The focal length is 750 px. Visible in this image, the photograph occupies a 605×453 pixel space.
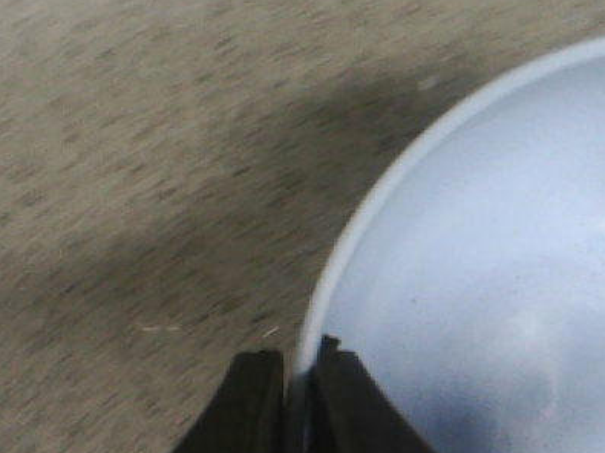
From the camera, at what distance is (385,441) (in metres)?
0.090

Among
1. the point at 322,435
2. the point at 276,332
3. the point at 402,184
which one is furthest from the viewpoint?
the point at 276,332

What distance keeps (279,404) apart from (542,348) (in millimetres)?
74

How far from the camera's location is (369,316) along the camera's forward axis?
0.483ft

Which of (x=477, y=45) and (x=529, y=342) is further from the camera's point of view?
(x=477, y=45)

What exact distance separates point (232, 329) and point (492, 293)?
0.342 ft

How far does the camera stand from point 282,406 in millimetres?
115

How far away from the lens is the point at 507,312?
0.161m

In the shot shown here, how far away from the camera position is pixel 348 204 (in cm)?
25.0

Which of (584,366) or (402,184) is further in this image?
(584,366)

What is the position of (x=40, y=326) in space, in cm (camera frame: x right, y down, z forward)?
(-8.2, 3.1, 23.4)

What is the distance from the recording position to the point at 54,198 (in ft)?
0.784

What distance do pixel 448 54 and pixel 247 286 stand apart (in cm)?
10.6

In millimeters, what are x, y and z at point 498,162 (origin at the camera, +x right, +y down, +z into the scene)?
(37, -12, 144)

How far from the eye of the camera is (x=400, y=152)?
0.254 metres

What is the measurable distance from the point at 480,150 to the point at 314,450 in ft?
0.216

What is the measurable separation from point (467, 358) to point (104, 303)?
0.407ft

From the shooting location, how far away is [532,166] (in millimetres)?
146

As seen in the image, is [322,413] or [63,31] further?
[63,31]

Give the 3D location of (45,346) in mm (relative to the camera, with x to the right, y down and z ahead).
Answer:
(-80, 37, 233)

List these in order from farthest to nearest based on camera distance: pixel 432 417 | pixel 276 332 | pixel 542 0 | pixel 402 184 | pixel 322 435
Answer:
1. pixel 542 0
2. pixel 276 332
3. pixel 432 417
4. pixel 402 184
5. pixel 322 435

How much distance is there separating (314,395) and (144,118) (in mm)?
158

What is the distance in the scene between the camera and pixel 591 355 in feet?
0.535
